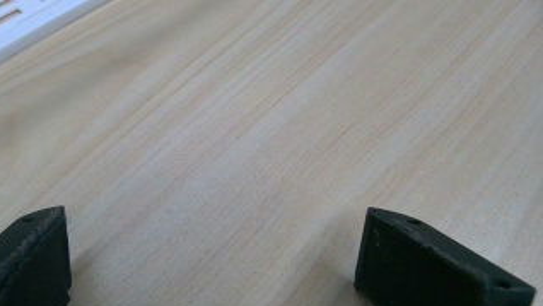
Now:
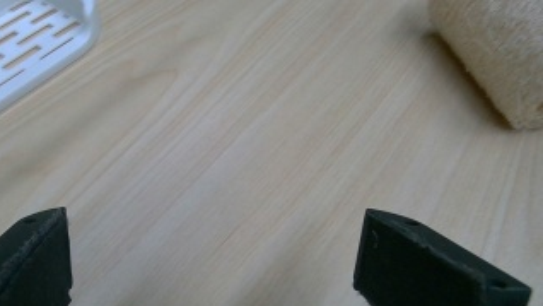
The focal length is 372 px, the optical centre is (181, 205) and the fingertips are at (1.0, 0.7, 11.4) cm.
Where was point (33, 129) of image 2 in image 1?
[128, 25]
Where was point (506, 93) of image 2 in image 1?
out of view
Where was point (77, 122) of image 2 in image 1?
[174, 21]
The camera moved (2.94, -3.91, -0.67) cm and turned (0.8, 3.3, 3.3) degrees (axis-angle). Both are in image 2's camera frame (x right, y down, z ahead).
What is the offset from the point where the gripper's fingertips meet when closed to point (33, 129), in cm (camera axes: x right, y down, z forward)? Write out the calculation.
In image 1: (128, 25)
Lens distortion: small
Without the rotation = (128, 25) rotated by (-0.8, -3.3, -3.3) degrees = (96, 33)
Disparity in y = 33 - 129 = -96 px
Pixels from centre = 33 - 205 = -172 px
Depth = (focal length · move down - pixels from centre · move ahead) / disparity = (372 · (-3.91) - (-172) · (-0.67)) / (-96) = (-1454.52 - 115.24) / (-96) = -1569.76 / (-96) = 16.4 cm
Right of the camera = (x - centre x) · depth / focal length = (33 - 181) · 16.4 / 372 = -6.5 cm
Down from the camera = (y - centre y) · depth / focal length = (129 - 205) · 16.4 / 372 = -3.4 cm
Offset = (right, down, depth) - fingertips = (-6.5, -3.4, 16.4) - (1.0, 0.7, 11.4) = (-7.5, -4.1, 5.0) cm
Between the fingers? no
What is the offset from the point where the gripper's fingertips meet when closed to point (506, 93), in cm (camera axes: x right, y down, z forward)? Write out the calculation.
In image 1: out of view, so can't triangulate
Depth by eye ≈ 16.2 cm
Right of the camera = (x - centre x) · depth / focal length = (506 - 181) · 16.2 / 372 = 14.2 cm
Down from the camera = (y - centre y) · depth / focal length = (93 - 205) · 16.2 / 372 = -4.9 cm
Offset = (right, down, depth) - fingertips = (14.2, -4.9, 16.2) - (1.0, 0.7, 11.4) = (13.2, -5.6, 4.8) cm
Between the fingers? no
